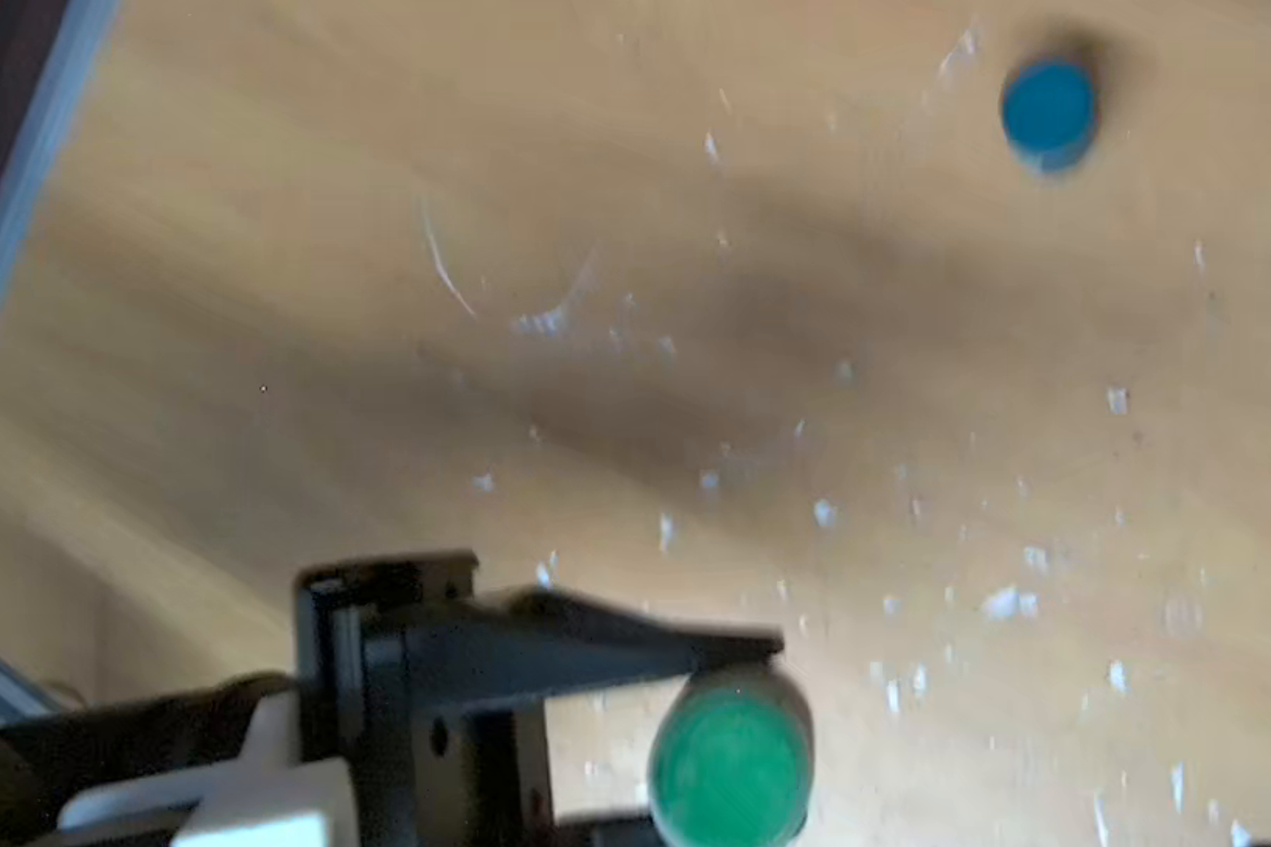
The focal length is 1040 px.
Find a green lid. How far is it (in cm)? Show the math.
Position in the image: (732, 743)
Edges: (648, 770), (811, 770)
Span in pixels = 811 - 648 = 163 px
Physical span ≈ 3.2 cm
Depth = focal length × physical span / span in pixels = 1040 × 3.2 / 163 = 20.4 cm
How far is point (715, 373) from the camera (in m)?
0.432
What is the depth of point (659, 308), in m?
0.444
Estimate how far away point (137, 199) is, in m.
0.545
